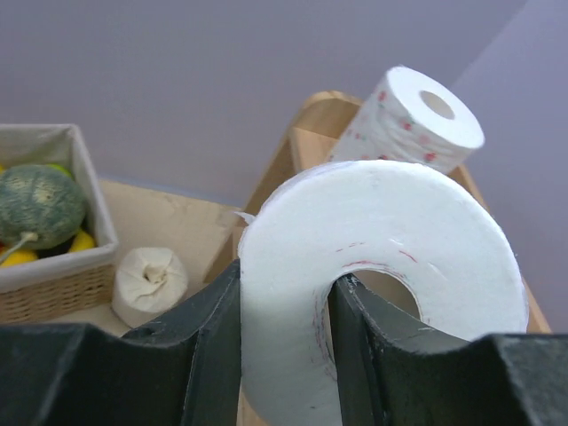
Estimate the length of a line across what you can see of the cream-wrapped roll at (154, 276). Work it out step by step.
Physical size ~ 12.3 cm
Edges: (112, 302), (180, 262)
Size in the image = sqrt((180 - 112)**2 + (302 - 262)**2) = 79 px
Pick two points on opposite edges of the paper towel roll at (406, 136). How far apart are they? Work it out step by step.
Physical size ~ 10.0 cm
Edges: (362, 106), (453, 168)
Size in the image = sqrt((453 - 362)**2 + (168 - 106)**2) = 110 px
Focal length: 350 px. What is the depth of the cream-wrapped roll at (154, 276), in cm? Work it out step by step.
Depth = focal length * physical size / size in the image = 350 * 12.3 / 79 = 54.5 cm
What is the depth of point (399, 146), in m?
0.298
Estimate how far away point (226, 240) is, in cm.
59.3
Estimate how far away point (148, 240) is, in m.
0.711
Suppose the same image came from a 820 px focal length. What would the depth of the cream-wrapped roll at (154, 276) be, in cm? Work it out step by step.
Depth = focal length * physical size / size in the image = 820 * 12.3 / 79 = 127.7 cm
